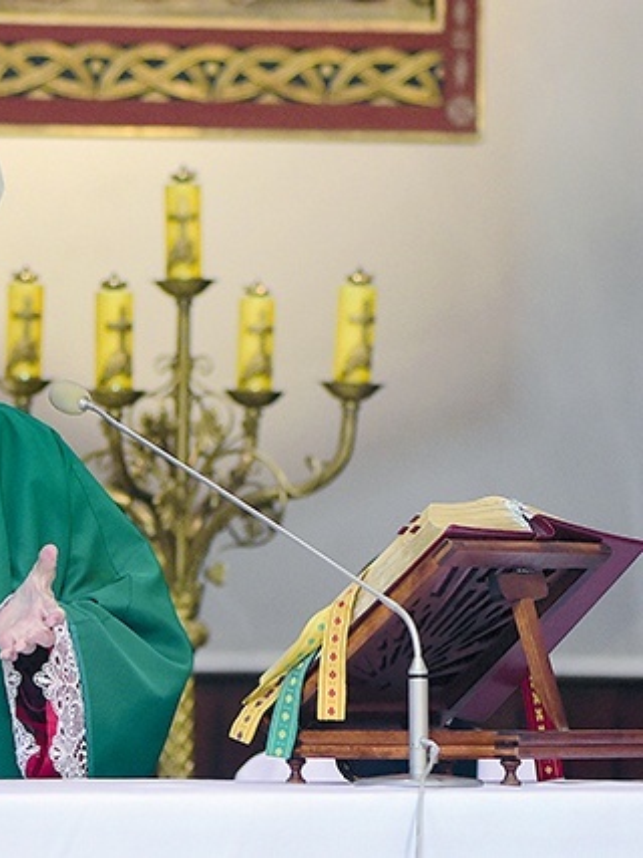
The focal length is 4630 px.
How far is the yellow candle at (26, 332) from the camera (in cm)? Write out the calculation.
Edge pixels: (26, 268), (23, 382)
Real size ≈ 21.8 cm
Size in the image = √((26 − 23)² + (382 − 268)²) = 114 px
Depth = focal length × real size / size in the image = 4630 × 21.8 / 114 = 885.4 cm
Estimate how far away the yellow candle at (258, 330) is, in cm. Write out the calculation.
Edge pixels: (257, 282), (254, 393)
Real size ≈ 21.0 cm
Size in the image = √((257 − 254)² + (393 − 282)²) = 111 px
Depth = focal length × real size / size in the image = 4630 × 21.0 / 111 = 875.9 cm
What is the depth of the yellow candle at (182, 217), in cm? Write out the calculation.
Edge pixels: (182, 167), (184, 280)
Real size ≈ 21.5 cm
Size in the image = √((184 − 182)² + (280 − 167)²) = 113 px
Depth = focal length × real size / size in the image = 4630 × 21.5 / 113 = 880.9 cm
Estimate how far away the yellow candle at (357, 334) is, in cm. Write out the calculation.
Edge pixels: (359, 269), (352, 384)
Real size ≈ 22.2 cm
Size in the image = √((359 − 352)² + (384 − 269)²) = 115 px
Depth = focal length × real size / size in the image = 4630 × 22.2 / 115 = 893.8 cm
